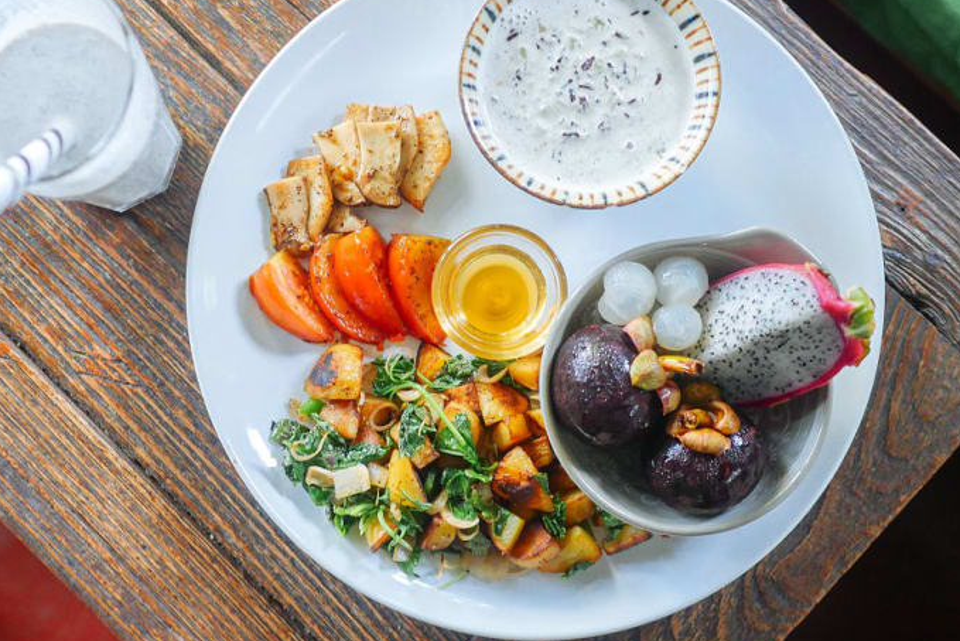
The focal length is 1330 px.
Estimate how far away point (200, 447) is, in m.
0.61
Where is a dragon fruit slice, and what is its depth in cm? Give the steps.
Location: (779, 331)
Edge pixels: (686, 353), (873, 314)
Apparent span = sqrt((873 - 686)^2 + (353 - 314)^2) = 191 px
True span: about 7.5 cm
Depth = focal length * true span / apparent span = 1330 * 7.5 / 191 = 52.2 cm
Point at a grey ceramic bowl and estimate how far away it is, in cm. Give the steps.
Location: (771, 423)
Edge pixels: (660, 531), (720, 237)
Apparent span = sqrt((720 - 660)^2 + (531 - 237)^2) = 300 px
True span: about 12.1 cm
Depth = focal length * true span / apparent span = 1330 * 12.1 / 300 = 53.6 cm
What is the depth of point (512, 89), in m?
0.57
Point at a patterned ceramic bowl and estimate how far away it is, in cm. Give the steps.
Location: (659, 6)
Edge pixels: (458, 65), (718, 88)
Apparent span = sqrt((718 - 458)^2 + (88 - 65)^2) = 261 px
True span: about 11.1 cm
Depth = focal length * true span / apparent span = 1330 * 11.1 / 261 = 56.6 cm
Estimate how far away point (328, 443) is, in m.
0.58
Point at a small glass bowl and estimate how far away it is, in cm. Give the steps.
Location: (542, 302)
Edge pixels: (470, 353), (529, 231)
Apparent span = sqrt((529 - 470)^2 + (353 - 231)^2) = 136 px
True span: about 6.1 cm
Depth = focal length * true span / apparent span = 1330 * 6.1 / 136 = 59.7 cm
